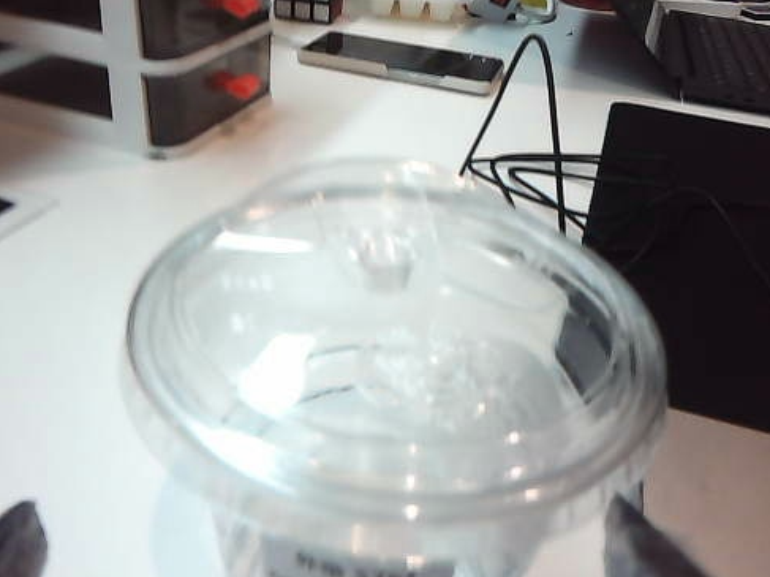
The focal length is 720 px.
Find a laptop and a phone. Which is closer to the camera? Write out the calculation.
Laptop: at (721, 62), depth ≈ 65.3 cm
Phone: at (465, 71), depth ≈ 57.9 cm
Depths: 57.9 < 65.3
Closer to the camera: phone
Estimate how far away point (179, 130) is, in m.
0.414
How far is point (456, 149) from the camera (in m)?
0.464
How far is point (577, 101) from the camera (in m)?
0.568
